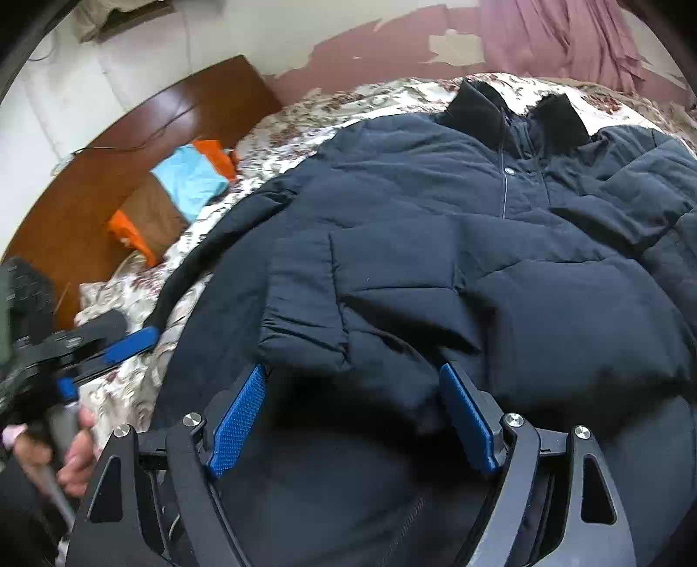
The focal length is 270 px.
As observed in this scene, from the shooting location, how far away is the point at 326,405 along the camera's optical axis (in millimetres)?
134

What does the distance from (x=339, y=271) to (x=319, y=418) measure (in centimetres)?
8.4

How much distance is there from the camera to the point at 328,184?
254 mm

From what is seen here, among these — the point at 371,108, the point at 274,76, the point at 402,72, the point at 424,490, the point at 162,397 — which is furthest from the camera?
the point at 274,76

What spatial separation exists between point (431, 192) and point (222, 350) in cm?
22.4

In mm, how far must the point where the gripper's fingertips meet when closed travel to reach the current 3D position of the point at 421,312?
45

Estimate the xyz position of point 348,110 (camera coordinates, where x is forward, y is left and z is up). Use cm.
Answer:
(75.7, 0.8, 62.8)

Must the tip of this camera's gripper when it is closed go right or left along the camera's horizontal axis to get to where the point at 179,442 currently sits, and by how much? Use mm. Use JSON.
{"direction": "left", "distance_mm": 50}

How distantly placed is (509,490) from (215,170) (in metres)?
0.999

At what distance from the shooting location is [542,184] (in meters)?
0.210

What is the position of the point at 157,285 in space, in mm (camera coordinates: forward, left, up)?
(533, 472, 26)

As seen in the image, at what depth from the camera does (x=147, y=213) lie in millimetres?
620

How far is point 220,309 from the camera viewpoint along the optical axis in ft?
0.650

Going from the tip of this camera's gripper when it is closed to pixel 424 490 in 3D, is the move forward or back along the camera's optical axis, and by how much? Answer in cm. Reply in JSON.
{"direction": "back", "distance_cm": 2.8}

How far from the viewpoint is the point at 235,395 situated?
0.280ft

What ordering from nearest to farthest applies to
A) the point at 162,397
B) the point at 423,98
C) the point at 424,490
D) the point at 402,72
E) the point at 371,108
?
the point at 424,490, the point at 162,397, the point at 423,98, the point at 371,108, the point at 402,72

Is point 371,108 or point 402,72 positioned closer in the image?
point 371,108

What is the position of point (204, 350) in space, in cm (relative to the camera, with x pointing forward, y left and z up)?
(18.3, 11.4, -4.2)

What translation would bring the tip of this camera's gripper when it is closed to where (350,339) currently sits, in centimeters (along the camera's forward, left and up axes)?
(0.3, 0.1, 1.4)

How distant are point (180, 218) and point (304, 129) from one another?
0.568m

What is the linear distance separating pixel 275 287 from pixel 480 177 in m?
0.234

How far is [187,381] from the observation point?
175mm

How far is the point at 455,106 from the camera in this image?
0.967 ft

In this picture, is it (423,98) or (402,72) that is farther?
(402,72)

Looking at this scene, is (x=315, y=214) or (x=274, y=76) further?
(x=274, y=76)

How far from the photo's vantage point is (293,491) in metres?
0.105

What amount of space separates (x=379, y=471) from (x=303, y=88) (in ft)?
4.944
